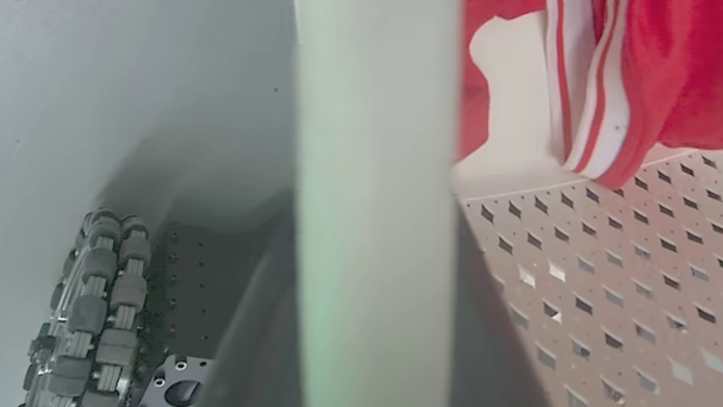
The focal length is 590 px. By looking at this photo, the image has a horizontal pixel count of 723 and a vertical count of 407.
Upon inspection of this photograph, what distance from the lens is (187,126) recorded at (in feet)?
1.482

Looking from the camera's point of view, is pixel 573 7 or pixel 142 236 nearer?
pixel 573 7

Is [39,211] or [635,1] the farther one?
[39,211]

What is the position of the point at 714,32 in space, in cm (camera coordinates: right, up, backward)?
(11.6, 5.5, -18.0)

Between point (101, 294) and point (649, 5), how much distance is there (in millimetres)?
325

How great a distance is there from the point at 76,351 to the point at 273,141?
0.210 m

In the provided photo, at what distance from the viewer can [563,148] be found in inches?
9.74

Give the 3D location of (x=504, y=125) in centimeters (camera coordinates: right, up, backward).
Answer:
(6.0, 3.3, -24.2)

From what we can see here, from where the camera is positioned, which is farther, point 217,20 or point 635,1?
point 217,20

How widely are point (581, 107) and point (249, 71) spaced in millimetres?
283

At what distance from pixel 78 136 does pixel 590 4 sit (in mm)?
373

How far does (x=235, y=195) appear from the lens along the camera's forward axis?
498 millimetres

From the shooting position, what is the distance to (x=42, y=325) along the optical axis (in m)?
0.498

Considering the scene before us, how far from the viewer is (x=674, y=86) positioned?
0.647ft

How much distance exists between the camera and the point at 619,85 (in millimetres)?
205

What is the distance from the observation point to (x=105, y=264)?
0.369 m

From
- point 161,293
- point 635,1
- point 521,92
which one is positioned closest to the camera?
point 635,1

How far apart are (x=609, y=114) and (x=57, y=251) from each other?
1.409 ft

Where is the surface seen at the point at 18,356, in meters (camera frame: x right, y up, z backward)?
(-0.286, -0.126, -0.517)

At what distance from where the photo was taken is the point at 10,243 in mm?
464

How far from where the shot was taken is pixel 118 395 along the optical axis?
0.346m

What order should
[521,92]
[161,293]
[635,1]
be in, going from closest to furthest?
[635,1]
[521,92]
[161,293]

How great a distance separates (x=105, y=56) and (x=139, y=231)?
12.5cm
